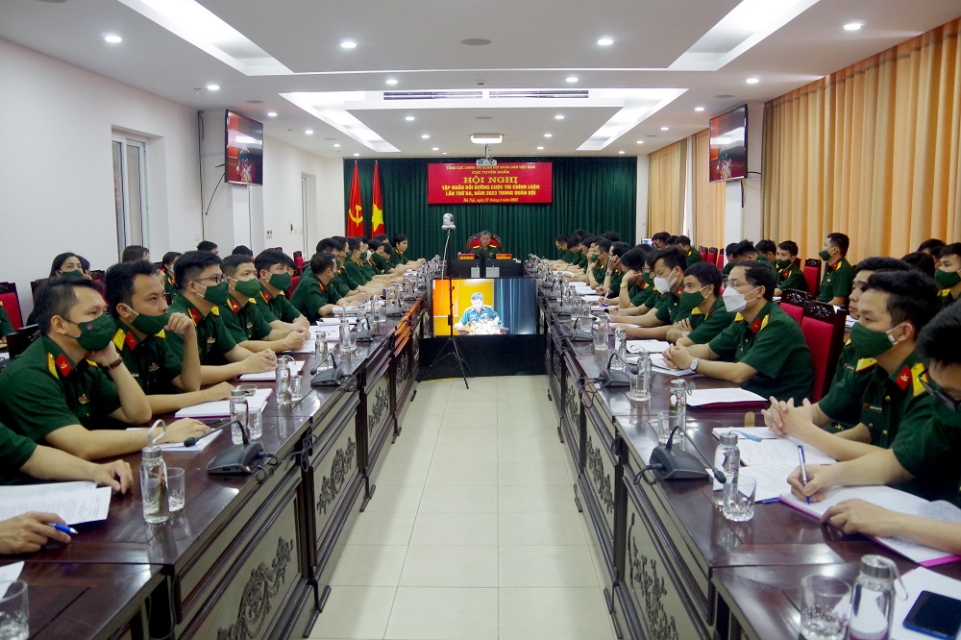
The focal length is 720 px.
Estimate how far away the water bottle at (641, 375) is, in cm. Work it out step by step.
Edges: (647, 351), (637, 401)
True size ≈ 21.4 cm
Size in pixels = √((647 − 637)² + (401 − 351)²) = 51 px
Depth = focal length × true size ÷ size in pixels = 720 × 21.4 ÷ 51 = 302.1 cm
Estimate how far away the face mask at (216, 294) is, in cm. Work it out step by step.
Edges: (204, 294), (229, 293)
True size ≈ 11.2 cm
Size in pixels = √((229 − 204)² + (294 − 293)²) = 25 px
Depth = focal length × true size ÷ size in pixels = 720 × 11.2 ÷ 25 = 322.6 cm
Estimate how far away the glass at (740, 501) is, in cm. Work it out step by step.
Edges: (739, 474), (739, 522)
True size ≈ 11.9 cm
Size in pixels = 522 − 474 = 48 px
Depth = focal length × true size ÷ size in pixels = 720 × 11.9 ÷ 48 = 178.5 cm
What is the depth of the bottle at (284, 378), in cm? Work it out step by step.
Edges: (283, 355), (283, 406)
True size ≈ 20.2 cm
Size in pixels = 406 − 355 = 51 px
Depth = focal length × true size ÷ size in pixels = 720 × 20.2 ÷ 51 = 285.2 cm
